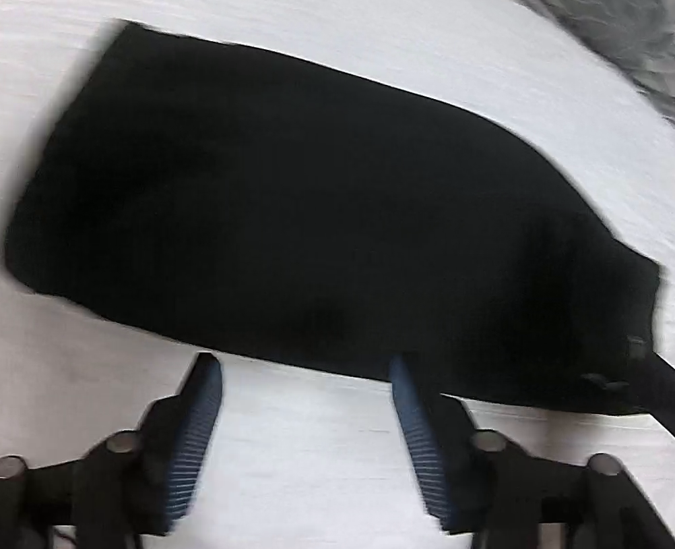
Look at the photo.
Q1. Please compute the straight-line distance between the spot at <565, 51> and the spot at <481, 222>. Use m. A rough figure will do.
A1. 0.34

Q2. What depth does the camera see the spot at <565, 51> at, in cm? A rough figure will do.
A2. 37

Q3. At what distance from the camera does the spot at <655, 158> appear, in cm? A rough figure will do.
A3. 36

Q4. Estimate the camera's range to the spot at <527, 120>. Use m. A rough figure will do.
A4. 0.28

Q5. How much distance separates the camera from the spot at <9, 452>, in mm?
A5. 130

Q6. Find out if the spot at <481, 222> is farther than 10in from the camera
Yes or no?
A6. no

